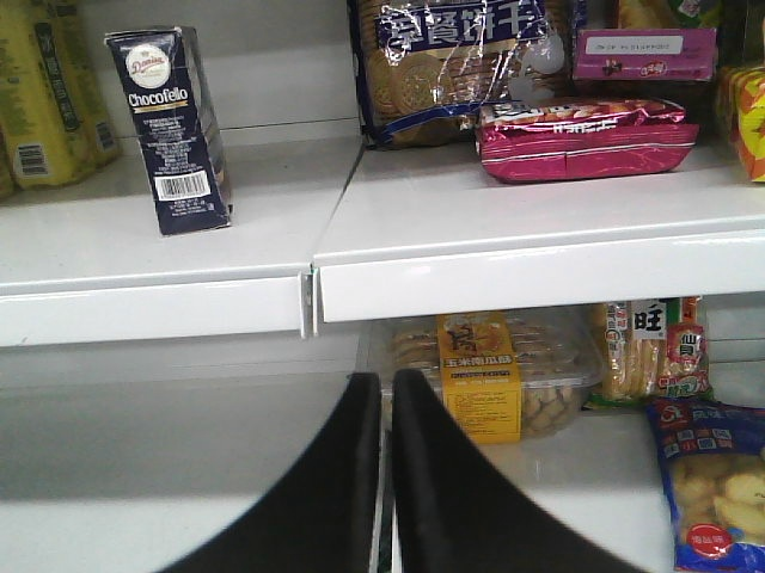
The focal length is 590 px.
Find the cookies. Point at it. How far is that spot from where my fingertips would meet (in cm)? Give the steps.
Where the fingertips would meet: pixel (386, 416), depth ≈ 12.0 cm
Cookies: pixel (179, 125), depth ≈ 34.6 cm
Forward = object depth - fingertip depth = 34.6 - 12.0 = 22.6 cm
Right of the fingertips ≈ -12.1 cm
Down from the fingertips ≈ -11.5 cm
Straight-line distance = √(forward² + right² + down²) = √(22.6² + (-12.1)² + (-11.5)²) = 28.1 cm
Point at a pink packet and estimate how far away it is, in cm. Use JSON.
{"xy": [586, 139], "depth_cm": 35.0}
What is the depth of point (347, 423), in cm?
9.2
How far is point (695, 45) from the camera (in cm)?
38.2
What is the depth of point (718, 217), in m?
0.281
